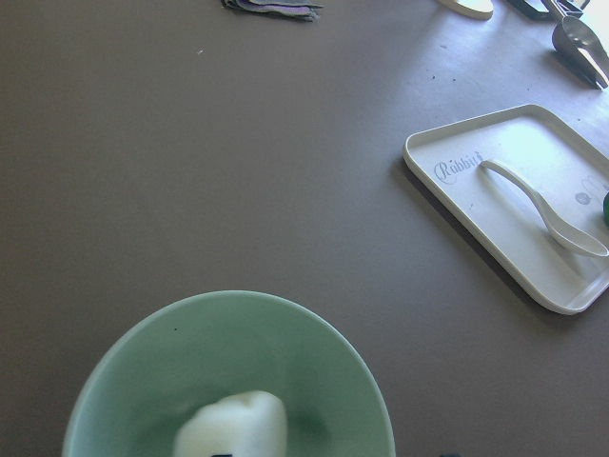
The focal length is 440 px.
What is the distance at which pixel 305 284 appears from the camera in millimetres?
306

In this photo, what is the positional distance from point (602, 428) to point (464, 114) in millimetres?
364

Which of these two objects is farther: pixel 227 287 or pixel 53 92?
pixel 53 92

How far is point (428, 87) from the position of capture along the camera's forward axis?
555 mm

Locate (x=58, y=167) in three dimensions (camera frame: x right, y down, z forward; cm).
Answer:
(-16.8, -4.4, 30.2)

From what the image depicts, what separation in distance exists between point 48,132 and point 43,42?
0.12m

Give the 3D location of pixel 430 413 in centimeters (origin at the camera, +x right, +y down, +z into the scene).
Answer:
(7.8, 11.3, 27.5)

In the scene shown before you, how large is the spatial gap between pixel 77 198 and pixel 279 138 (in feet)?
0.58

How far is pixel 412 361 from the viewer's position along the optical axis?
29.5 centimetres

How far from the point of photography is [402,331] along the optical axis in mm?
307

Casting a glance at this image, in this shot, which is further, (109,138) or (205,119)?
(205,119)

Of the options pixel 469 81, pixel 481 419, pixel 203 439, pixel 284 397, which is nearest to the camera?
pixel 203 439

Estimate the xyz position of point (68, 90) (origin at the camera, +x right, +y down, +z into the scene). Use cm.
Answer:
(-18.8, -11.1, 35.1)

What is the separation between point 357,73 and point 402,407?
0.38 meters

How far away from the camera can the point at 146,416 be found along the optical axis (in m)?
0.21

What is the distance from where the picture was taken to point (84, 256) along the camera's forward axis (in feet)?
0.88

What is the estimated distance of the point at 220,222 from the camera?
31.7 cm

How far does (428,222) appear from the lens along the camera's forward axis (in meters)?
0.39

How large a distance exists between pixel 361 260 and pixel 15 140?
0.26 m

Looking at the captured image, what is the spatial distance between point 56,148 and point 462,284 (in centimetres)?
32.1

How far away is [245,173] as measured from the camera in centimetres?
35.5

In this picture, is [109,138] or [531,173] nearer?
[109,138]

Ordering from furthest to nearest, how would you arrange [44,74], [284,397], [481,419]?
1. [44,74]
2. [481,419]
3. [284,397]
